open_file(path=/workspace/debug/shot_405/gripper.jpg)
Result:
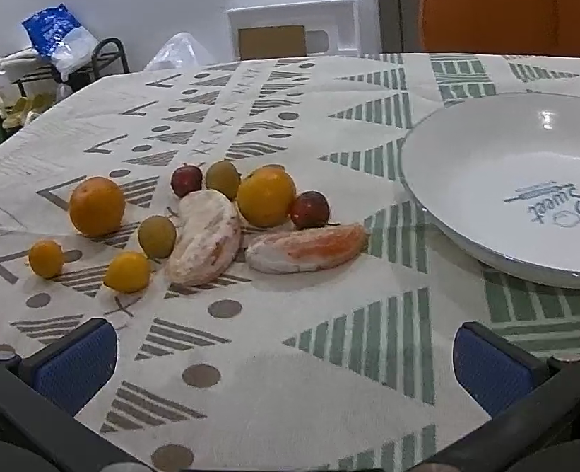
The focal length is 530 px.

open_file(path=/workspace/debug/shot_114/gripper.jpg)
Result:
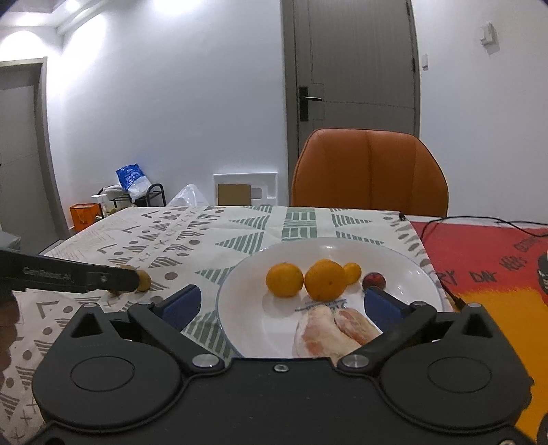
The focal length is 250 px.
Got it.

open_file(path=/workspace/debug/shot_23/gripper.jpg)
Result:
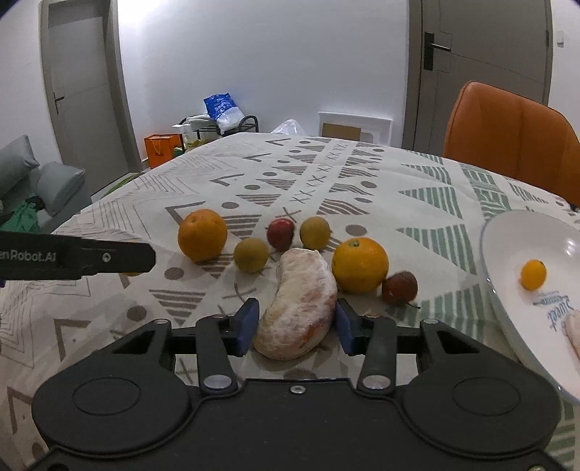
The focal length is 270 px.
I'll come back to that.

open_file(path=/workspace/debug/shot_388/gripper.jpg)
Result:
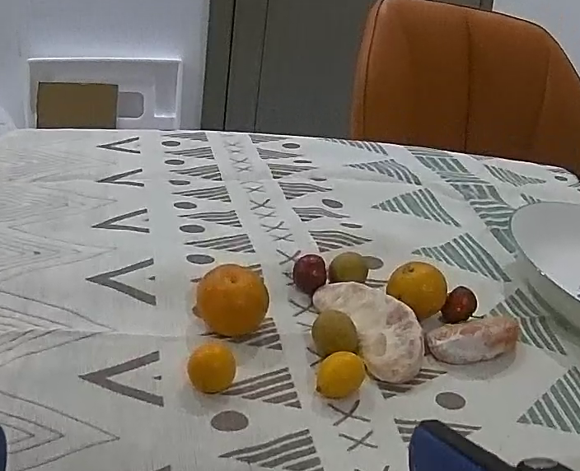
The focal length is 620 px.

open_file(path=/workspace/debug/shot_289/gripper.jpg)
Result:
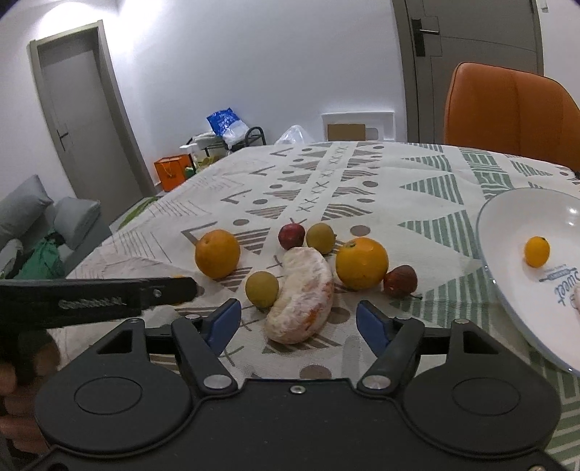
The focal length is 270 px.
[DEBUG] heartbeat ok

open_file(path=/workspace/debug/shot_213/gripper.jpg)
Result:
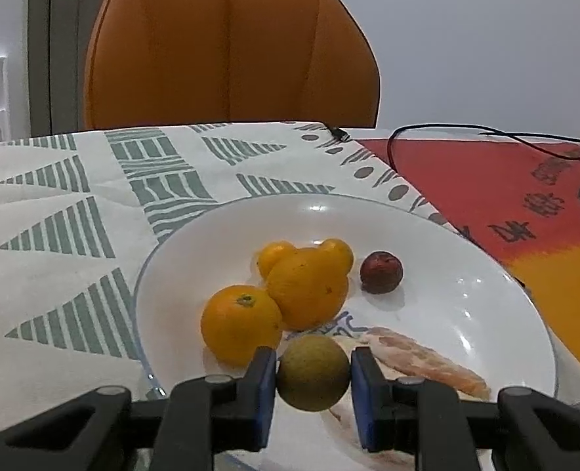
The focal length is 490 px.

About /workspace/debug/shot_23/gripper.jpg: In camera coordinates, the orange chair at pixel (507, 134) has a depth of 493 mm.
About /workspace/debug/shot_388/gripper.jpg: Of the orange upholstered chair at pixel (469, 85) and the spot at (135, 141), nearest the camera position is the spot at (135, 141).
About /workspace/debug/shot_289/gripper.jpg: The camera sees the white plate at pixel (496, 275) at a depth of 138 mm.
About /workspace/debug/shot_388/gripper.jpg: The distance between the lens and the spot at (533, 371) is 359 mm.
